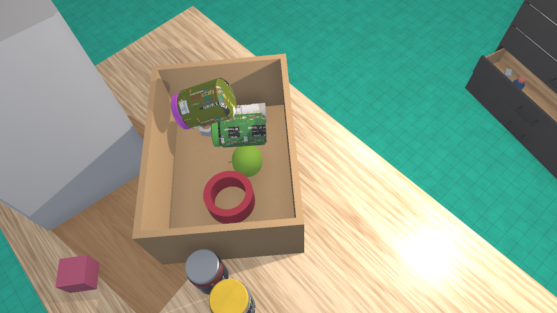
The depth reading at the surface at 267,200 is 893 mm.
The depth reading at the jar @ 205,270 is 724 mm.
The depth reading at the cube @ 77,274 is 779 mm.
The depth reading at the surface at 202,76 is 910 mm.
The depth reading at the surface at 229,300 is 693 mm.
